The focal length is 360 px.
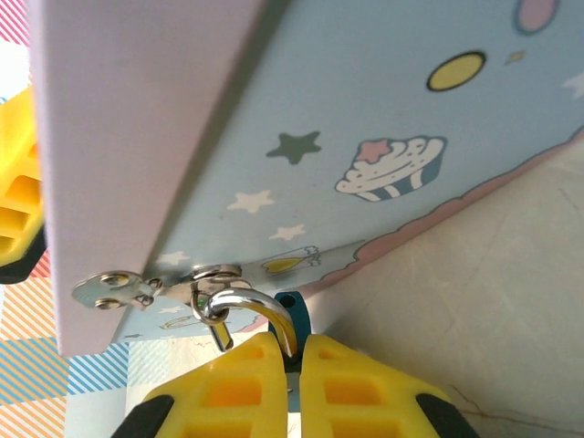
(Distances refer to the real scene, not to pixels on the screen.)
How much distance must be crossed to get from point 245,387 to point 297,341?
0.019m

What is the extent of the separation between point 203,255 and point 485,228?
58 millimetres

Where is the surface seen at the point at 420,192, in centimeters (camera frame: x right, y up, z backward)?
(2.5, 0.5, -6.8)

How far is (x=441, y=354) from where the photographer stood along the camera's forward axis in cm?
7.9

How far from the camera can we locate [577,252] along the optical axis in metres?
0.059

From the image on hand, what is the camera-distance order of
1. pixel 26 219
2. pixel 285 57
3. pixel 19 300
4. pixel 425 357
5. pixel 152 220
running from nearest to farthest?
pixel 285 57
pixel 152 220
pixel 425 357
pixel 26 219
pixel 19 300

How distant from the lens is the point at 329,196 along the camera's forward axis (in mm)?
64

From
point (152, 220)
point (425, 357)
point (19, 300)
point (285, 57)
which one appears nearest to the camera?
point (285, 57)

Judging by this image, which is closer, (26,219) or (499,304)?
(499,304)

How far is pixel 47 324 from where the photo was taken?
0.533m

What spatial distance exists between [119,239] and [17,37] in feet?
2.248

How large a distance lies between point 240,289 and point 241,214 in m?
0.024

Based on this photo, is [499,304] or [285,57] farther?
[499,304]

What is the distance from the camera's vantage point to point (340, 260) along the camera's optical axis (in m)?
0.093

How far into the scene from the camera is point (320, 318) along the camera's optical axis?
0.391ft

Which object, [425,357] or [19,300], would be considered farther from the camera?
[19,300]

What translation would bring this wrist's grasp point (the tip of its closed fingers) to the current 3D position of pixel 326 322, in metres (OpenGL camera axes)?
(0.011, 0.002, -0.023)

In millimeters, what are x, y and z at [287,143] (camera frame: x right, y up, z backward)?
(0, 11, -52)

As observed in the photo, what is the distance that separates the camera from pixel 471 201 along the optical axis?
0.242 ft

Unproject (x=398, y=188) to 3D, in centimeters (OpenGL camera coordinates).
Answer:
(2.0, 0.6, -6.5)

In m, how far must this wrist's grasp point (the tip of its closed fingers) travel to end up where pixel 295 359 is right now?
0.008

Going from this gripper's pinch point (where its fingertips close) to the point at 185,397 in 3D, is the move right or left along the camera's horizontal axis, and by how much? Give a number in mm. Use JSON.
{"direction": "left", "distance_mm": 20}

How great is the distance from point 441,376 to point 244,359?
44 millimetres

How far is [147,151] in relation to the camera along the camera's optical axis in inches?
1.91

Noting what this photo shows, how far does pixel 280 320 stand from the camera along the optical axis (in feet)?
0.275

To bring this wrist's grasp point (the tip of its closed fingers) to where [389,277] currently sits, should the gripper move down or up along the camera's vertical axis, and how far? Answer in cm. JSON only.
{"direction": "up", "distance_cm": 2.0}

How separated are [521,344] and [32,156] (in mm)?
141
